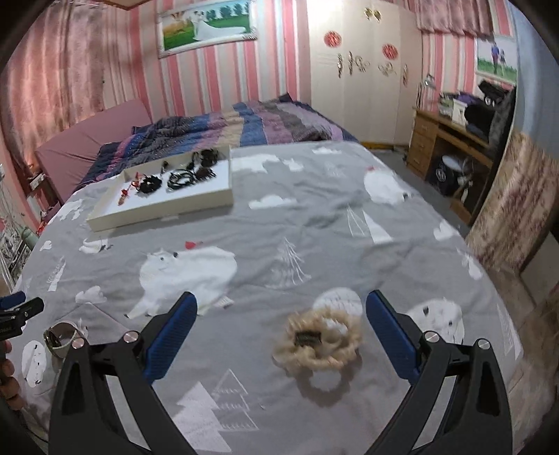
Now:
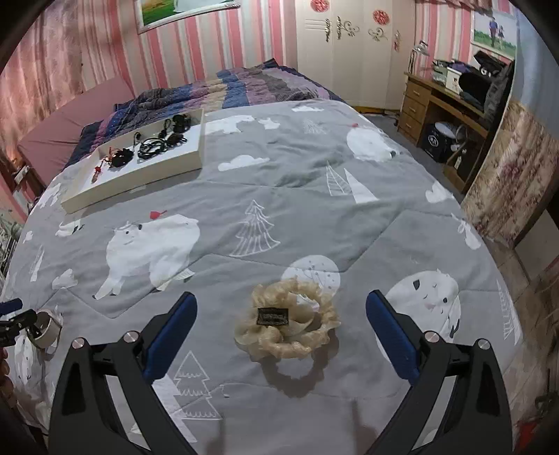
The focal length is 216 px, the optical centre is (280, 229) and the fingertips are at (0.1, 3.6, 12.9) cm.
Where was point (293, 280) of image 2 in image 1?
[326, 308]
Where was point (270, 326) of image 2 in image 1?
[306, 346]
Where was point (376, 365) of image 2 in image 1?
[393, 378]
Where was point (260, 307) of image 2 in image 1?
[297, 330]
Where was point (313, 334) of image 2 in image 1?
[344, 350]
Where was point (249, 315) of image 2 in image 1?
[286, 337]
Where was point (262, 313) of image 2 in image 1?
[299, 335]
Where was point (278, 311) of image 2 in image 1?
[313, 334]
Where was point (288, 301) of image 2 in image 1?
[321, 326]
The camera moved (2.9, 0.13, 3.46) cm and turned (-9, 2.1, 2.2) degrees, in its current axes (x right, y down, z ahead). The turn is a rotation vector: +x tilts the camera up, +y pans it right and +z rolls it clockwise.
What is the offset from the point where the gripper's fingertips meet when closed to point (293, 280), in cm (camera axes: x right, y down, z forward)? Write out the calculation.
Same point in image 1: (326, 308)
Lens distortion: too large to triangulate
Depth by eye ≈ 16.9 cm
Right of the camera = (x − centre x) × depth ÷ focal length = (293 − 280) × 16.9 ÷ 216 = 1.0 cm
Down from the camera = (y − centre y) × depth ÷ focal length = (280 − 229) × 16.9 ÷ 216 = 4.0 cm
Offset = (right, down, depth) − fingertips = (1.0, 4.0, 16.9) − (0.1, 3.6, 12.9) = (0.9, 0.4, 4.0) cm
If I closed now, would that point be between the fingertips? no
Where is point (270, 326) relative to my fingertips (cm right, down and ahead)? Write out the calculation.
Same point in image 1: (306, 346)
Lens distortion: too large to triangulate
Depth by eye ≈ 15.7 cm
Right of the camera ≈ -0.7 cm
Down from the camera ≈ 7.6 cm
Offset = (right, down, depth) − fingertips = (-0.7, 7.6, 15.7) − (0.1, 3.6, 12.9) = (-0.8, 4.0, 2.8) cm
If I closed now, would that point be between the fingertips? no
